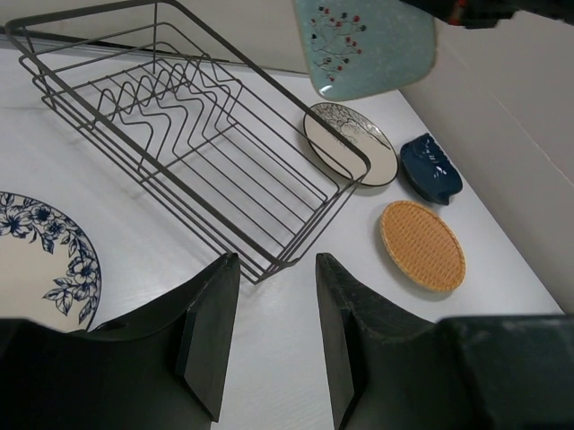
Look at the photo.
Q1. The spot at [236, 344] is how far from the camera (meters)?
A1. Roughly 0.401 meters.

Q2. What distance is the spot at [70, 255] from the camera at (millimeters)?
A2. Looks like 368 millimeters.

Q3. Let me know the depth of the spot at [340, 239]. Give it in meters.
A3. It's roughly 0.565 meters from the lens.

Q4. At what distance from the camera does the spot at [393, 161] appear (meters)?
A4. I'd say 0.729 meters.

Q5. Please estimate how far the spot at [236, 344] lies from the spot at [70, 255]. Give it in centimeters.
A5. Best guess: 20.3 centimeters.

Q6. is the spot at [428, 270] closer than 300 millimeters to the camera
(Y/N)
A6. N.

